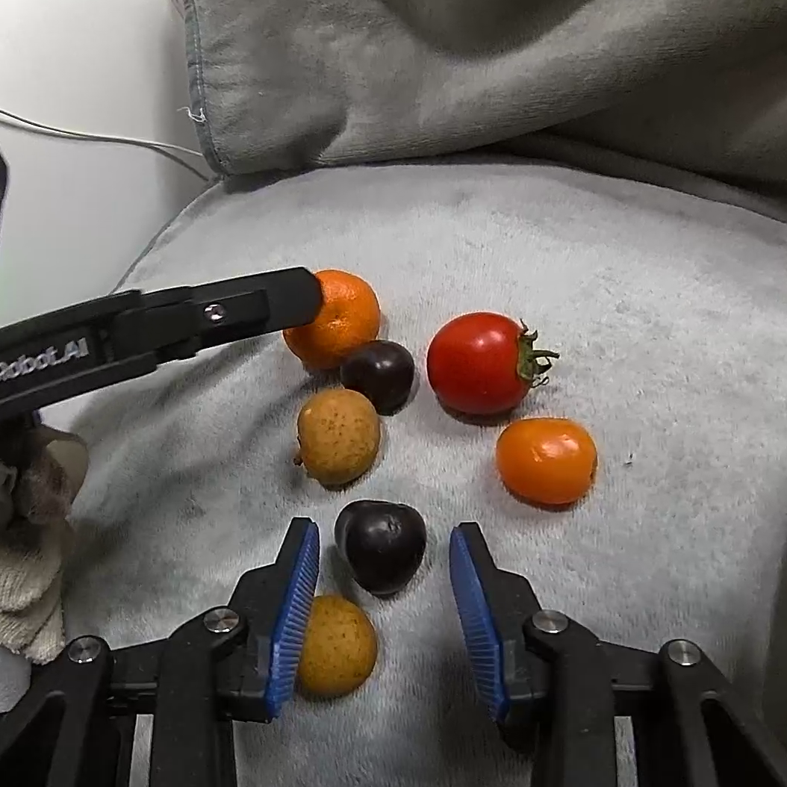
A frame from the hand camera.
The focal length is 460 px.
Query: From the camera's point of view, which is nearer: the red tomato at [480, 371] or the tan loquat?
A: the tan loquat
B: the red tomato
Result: A
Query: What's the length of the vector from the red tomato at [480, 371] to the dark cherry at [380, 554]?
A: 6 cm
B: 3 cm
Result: A
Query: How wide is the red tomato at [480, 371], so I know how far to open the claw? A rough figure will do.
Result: 3 cm.
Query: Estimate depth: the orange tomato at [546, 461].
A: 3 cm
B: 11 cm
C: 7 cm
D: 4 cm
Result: B
